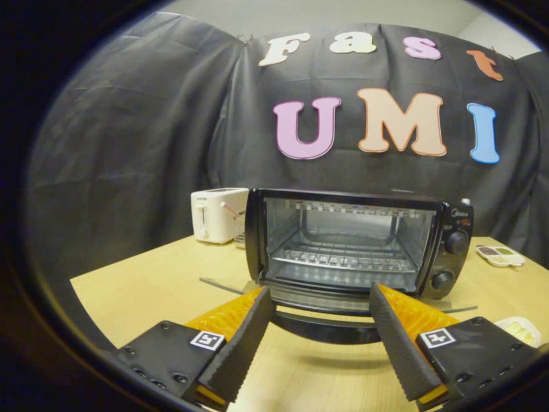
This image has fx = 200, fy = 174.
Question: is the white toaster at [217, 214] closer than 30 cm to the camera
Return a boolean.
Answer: False

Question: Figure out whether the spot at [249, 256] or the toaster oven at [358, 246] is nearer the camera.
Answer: the spot at [249, 256]

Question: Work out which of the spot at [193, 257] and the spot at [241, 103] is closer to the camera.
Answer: The nearer one is the spot at [193, 257].

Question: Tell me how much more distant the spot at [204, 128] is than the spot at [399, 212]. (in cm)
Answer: 65.0 cm more distance.

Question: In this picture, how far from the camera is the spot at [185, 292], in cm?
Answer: I'd say 34.2 cm.

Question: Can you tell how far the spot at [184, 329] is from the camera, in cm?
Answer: Somewhere near 7.5 cm.

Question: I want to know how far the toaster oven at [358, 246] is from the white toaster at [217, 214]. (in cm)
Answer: Roughly 39.1 cm in a straight line.

